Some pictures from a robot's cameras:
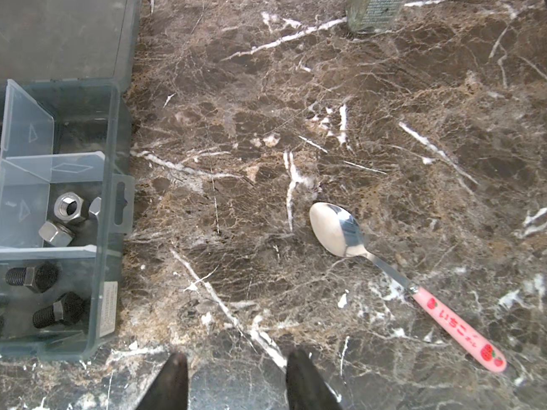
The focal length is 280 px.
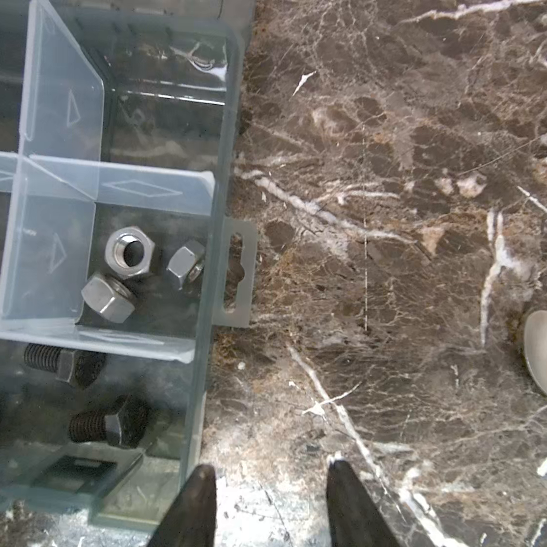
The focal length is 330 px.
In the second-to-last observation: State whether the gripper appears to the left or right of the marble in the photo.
Left.

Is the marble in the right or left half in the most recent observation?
Right.

